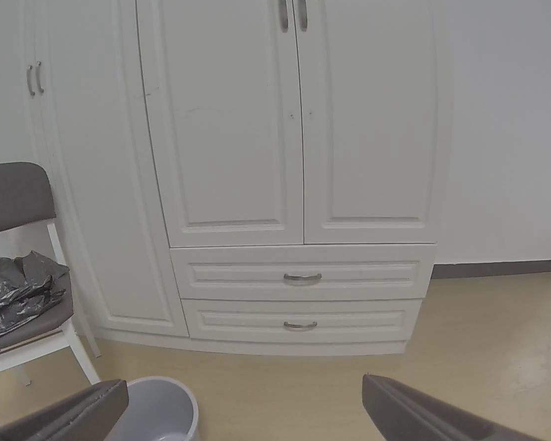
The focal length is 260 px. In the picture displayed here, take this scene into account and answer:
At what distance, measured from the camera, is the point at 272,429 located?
0.585 metres

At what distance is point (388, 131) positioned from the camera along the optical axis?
62.2 centimetres

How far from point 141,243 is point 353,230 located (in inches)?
24.87

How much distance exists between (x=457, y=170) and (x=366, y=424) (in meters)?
1.214

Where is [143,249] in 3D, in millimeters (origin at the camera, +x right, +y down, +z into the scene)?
(-413, 85, 741)

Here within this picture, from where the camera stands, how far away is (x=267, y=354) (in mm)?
862

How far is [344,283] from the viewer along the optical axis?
74.5cm

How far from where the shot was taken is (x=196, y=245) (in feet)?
2.398

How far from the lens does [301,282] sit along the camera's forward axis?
0.749m

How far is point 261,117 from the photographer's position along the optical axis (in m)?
0.623

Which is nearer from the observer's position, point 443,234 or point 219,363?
point 219,363

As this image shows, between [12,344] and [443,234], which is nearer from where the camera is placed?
[12,344]

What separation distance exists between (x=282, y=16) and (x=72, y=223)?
888 mm

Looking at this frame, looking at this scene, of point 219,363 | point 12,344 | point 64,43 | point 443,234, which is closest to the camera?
point 12,344

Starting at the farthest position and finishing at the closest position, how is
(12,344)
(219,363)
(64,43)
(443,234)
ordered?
1. (443,234)
2. (219,363)
3. (64,43)
4. (12,344)

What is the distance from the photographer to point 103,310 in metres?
0.831

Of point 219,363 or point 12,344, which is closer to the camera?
point 12,344

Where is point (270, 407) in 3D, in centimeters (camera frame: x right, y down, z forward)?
(-0.1, 55.9, 65.6)

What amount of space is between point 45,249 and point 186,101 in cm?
79.4

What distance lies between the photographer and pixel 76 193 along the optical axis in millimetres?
689

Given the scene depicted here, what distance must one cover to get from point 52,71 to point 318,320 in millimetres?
1167

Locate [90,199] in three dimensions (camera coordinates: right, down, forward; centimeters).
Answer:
(-58.0, -8.1, 69.4)

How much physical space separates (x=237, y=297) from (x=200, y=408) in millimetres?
375
